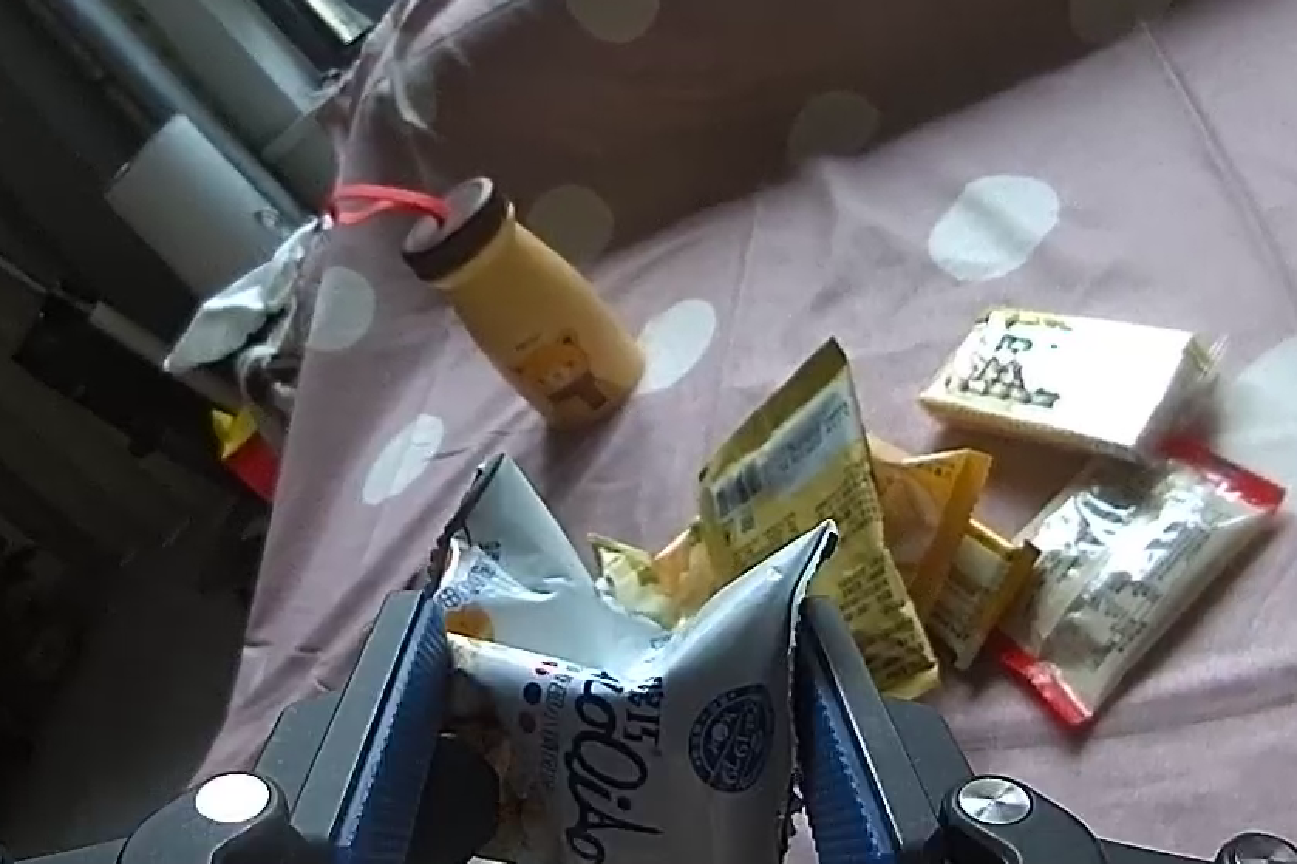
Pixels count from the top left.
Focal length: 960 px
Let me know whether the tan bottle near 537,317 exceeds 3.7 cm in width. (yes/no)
yes

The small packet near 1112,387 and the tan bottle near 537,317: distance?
~28 cm

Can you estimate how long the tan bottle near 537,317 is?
~13 cm

